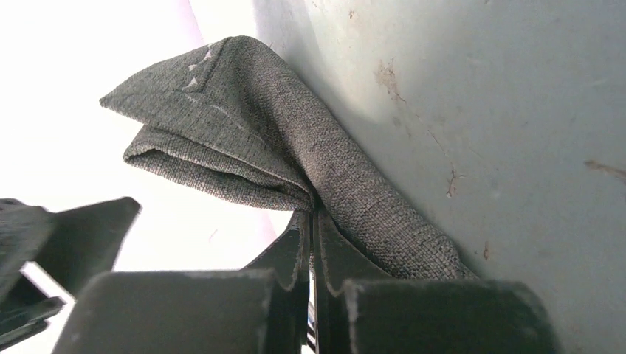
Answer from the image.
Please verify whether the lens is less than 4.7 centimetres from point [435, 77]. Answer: no
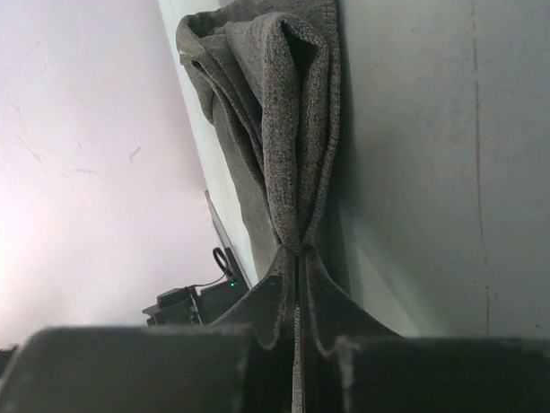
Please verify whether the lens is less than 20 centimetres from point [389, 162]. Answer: yes
